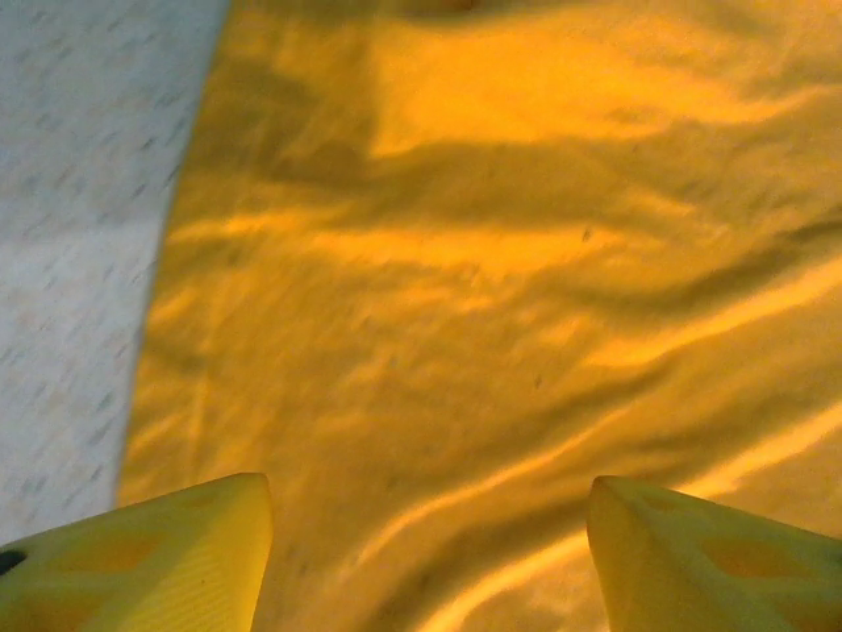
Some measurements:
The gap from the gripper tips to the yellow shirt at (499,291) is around 9.7cm.
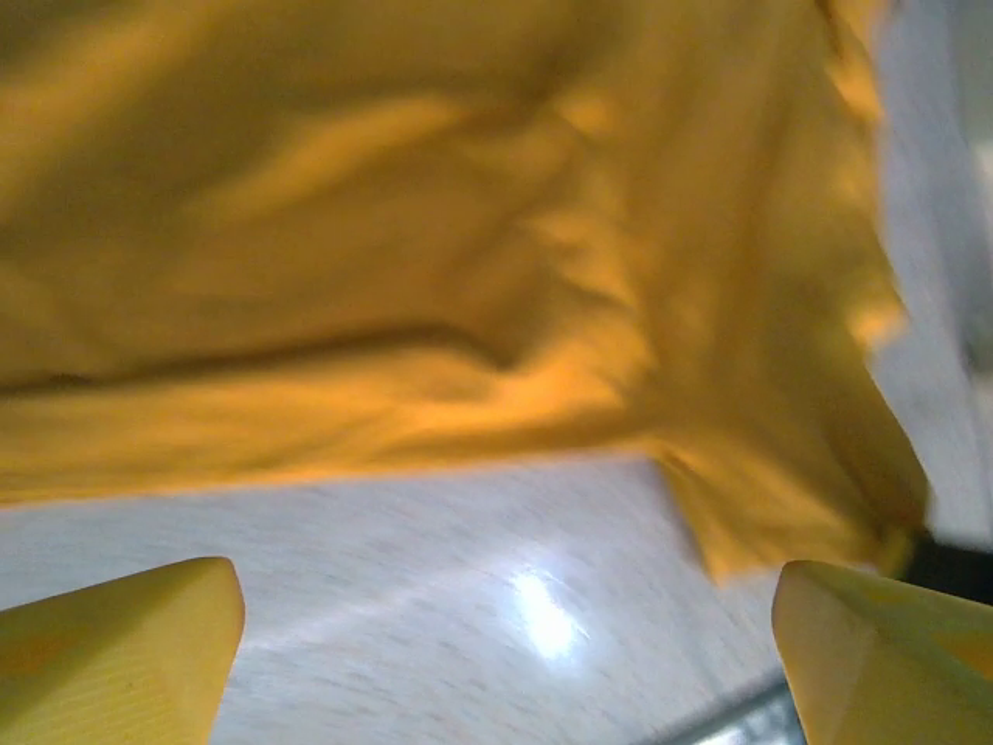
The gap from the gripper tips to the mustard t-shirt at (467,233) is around 19.2cm.
